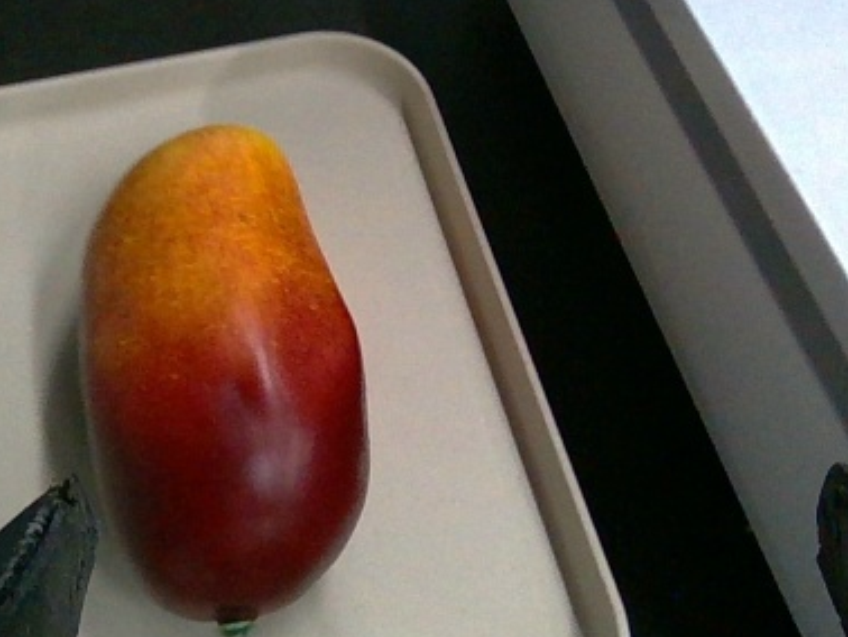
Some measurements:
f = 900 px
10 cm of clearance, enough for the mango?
Yes.
